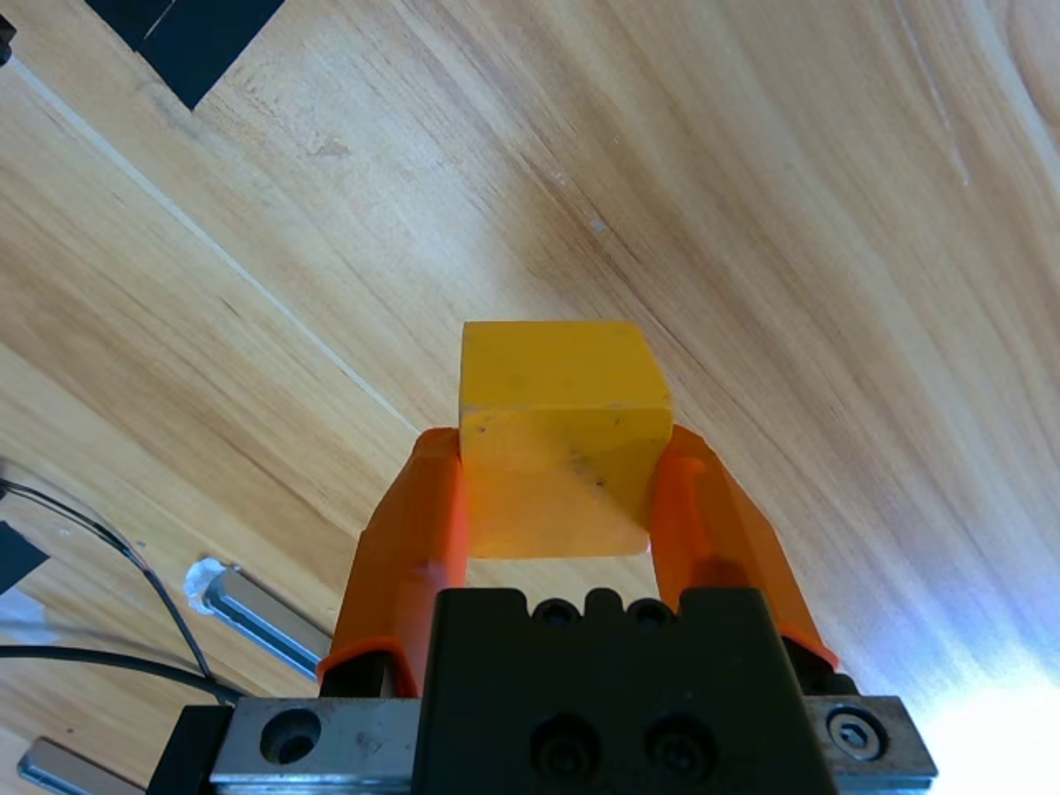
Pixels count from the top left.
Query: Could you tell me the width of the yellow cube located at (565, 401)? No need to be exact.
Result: 4 cm
